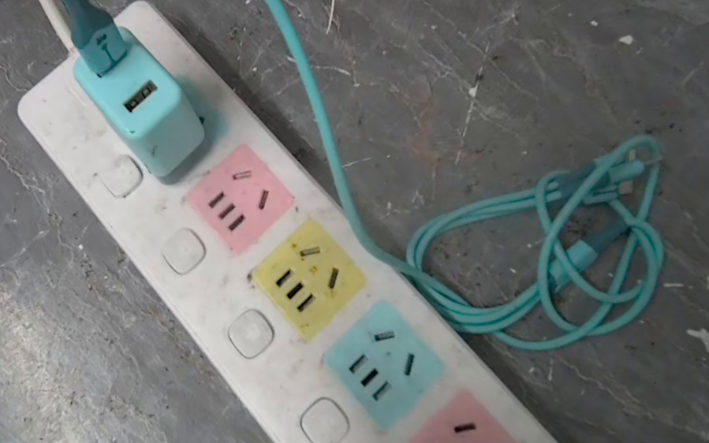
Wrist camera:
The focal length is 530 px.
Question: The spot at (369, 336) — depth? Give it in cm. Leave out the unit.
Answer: 20.7

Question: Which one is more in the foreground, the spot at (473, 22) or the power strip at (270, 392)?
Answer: power strip at (270, 392)

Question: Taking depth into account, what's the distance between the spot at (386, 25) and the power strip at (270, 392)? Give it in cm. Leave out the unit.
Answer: 17.9

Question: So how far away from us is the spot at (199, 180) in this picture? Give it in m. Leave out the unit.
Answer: 0.215

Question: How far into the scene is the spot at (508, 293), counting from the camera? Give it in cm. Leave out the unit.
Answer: 24.9

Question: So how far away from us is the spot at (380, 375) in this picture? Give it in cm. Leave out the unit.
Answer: 20.4

